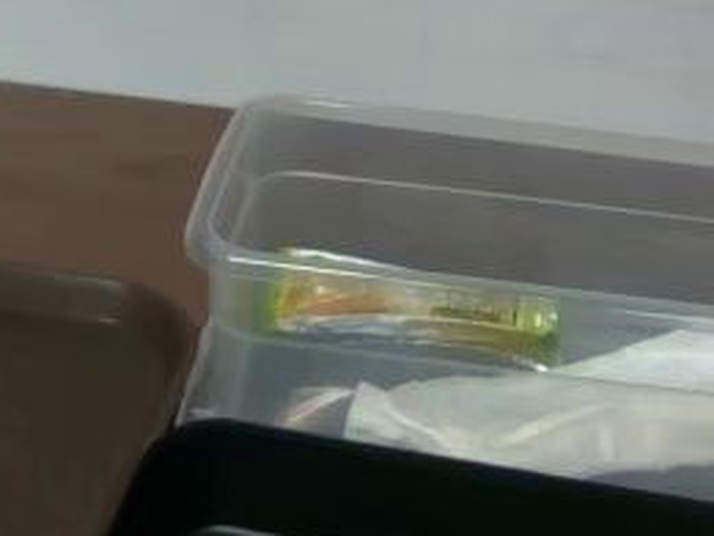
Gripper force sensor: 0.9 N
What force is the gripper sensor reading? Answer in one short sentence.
The gripper force sensor reads 0.9 N.
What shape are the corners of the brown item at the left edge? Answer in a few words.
The visible corner is rounded.
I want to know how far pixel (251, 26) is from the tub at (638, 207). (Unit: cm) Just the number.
30.9
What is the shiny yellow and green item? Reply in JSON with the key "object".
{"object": "packet"}
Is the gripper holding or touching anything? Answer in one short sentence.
No gripper fingers can be clearly seen, and nothing appears to be held.
